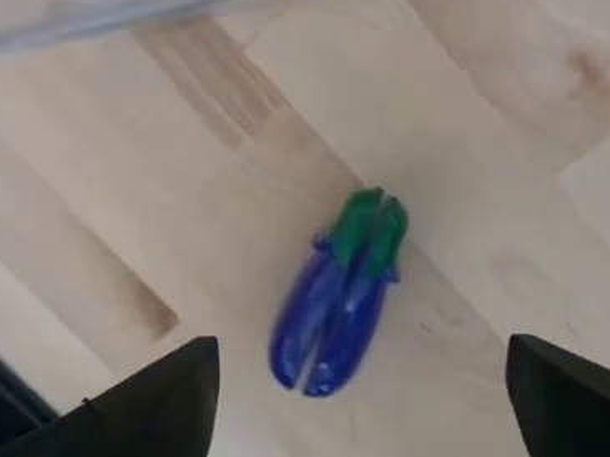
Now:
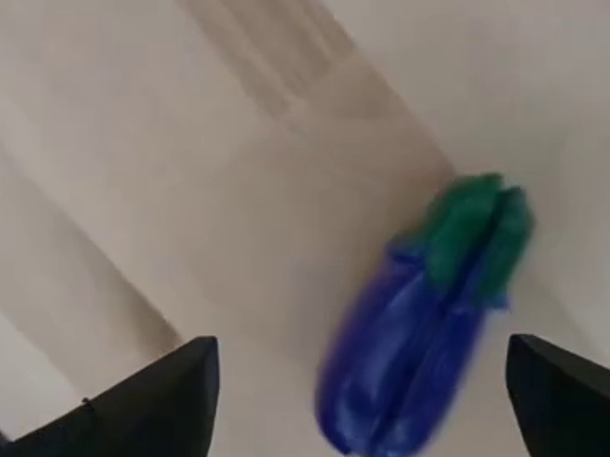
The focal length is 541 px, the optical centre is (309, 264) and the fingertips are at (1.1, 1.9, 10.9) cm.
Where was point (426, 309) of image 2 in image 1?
[338, 284]
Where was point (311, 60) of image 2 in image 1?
[257, 110]
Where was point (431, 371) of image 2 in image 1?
[344, 327]
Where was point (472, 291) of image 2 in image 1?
[366, 270]
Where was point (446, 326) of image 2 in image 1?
[352, 296]
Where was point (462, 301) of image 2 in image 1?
[361, 277]
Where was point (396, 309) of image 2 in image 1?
[320, 285]
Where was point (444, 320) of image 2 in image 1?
[349, 291]
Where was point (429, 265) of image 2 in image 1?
[336, 252]
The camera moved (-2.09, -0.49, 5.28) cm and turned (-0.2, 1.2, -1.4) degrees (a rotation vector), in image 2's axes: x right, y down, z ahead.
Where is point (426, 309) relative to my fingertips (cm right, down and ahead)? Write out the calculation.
Match in image 1: (338, 284)
Lens distortion: small
Corrected for the turn = (338, 284) rotated by (0.2, -1.2, 1.4) degrees = (326, 283)
Parallax in x = 326 − 426 = -100 px
Pixels from centre = 326 − 309 = 17 px
Depth = (focal length × move right − pixels from centre × move ahead) / parallax = (541 × (-2.09) − 17 × 5.28) / (-100) = (-1130.69 − 89.76) / (-100) = -1220.45 / (-100) = 12.2 cm
Right of the camera = (x − centre x) × depth / focal length = (426 − 309) × 12.2 / 541 = 2.6 cm
Down from the camera = (y − centre y) × depth / focal length = (309 − 264) × 12.2 / 541 = 1.0 cm
Offset = (right, down, depth) − fingertips = (2.6, 1.0, 12.2) − (1.1, 1.9, 10.9) = (1.5, -0.9, 1.3) cm
If I closed now, would that point be between the fingertips? maybe
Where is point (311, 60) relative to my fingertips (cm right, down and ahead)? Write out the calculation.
Match in image 1: (257, 110)
Lens distortion: small
Corrected for the turn = (257, 110) rotated by (0.2, -1.2, 1.4) degrees = (249, 106)
Parallax in x = 249 − 311 = -62 px
Pixels from centre = 249 − 309 = -60 px
Depth = (focal length × move right − pixels from centre × move ahead) / parallax = (541 × (-2.09) − (-60) × 5.28) / (-62) = (-1130.69 − (-316.8)) / (-62) = -813.89 / (-62) = 13.1 cm
Right of the camera = (x − centre x) × depth / focal length = (311 − 309) × 13.1 / 541 = 0.0 cm
Down from the camera = (y − centre y) × depth / focal length = (60 − 264) × 13.1 / 541 = -4.9 cm
Offset = (right, down, depth) − fingertips = (0.0, -4.9, 13.1) − (1.1, 1.9, 10.9) = (-1.1, -6.8, 2.2) cm
If I closed now, would that point be between the fingertips? no
